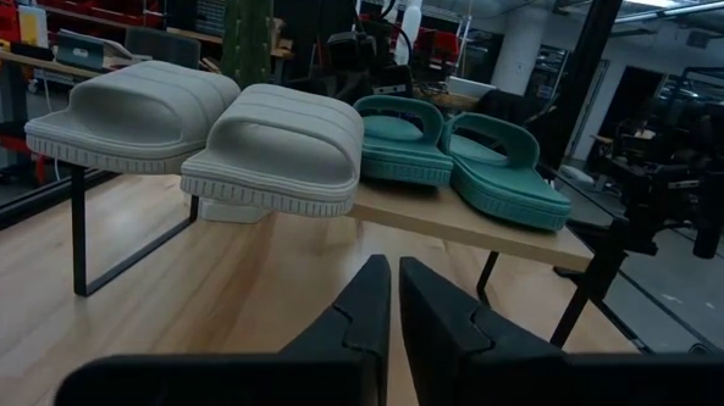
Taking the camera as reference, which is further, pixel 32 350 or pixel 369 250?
pixel 369 250

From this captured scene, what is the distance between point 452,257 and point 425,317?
54.4 centimetres

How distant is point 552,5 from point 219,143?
528.3cm

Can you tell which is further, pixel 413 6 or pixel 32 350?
pixel 413 6

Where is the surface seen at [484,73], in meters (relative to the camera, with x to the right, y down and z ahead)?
(1.434, -1.519, 4.667)

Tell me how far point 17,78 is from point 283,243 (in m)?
2.831

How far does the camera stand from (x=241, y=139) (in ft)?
0.833

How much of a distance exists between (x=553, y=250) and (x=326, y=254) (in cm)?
29.8

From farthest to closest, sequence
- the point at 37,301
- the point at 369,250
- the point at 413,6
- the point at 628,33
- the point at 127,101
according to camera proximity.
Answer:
the point at 628,33
the point at 413,6
the point at 369,250
the point at 37,301
the point at 127,101

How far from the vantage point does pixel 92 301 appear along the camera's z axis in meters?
0.351

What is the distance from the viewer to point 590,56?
2.378 ft

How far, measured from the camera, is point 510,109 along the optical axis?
214.8 centimetres

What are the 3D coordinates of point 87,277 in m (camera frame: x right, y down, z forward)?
(-0.269, 0.073, 0.380)

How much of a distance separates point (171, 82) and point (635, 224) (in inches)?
35.28

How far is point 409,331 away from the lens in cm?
9.1

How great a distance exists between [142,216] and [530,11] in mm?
5054

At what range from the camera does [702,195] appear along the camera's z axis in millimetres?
718

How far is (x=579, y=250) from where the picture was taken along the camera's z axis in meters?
0.327

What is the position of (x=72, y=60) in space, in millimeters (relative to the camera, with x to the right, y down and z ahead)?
(-1446, -714, 1949)

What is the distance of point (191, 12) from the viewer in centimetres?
461.9

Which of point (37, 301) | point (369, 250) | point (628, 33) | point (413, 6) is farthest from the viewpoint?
point (628, 33)

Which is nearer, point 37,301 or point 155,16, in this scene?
point 37,301

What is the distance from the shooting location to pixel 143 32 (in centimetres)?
270.0
